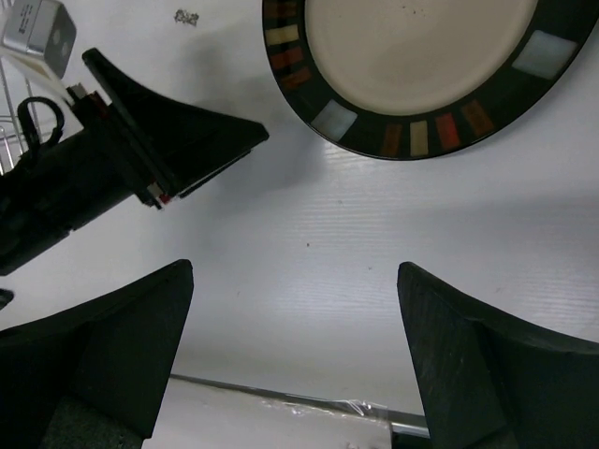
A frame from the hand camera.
[request] How far is the surface at 480,327 away from the surface at 333,51?
[reply] I'd say 10.2 inches.
[request] quick q: the surface at 480,327 under 6 inches from the cam? (yes/no)
[reply] yes
[request] Report the depth value at the surface at 526,42.
[reply] About 9.0 inches from the camera.
[request] Give me the depth of the surface at 333,51.
[reply] Estimated at 11.2 inches.
[request] How far is the surface at 478,367 from the surface at 526,42?
[reply] That's roughly 9.1 inches.
[request] What's nearer the camera in this picture, the surface at 217,252 or the surface at 247,40?
[reply] The closer one is the surface at 247,40.
[request] What's the camera depth reading for the surface at 478,367?
[reply] It's 3.1 inches away.
[request] How far away from the viewer does the surface at 256,259 sit?
[reply] Roughly 14.4 inches.
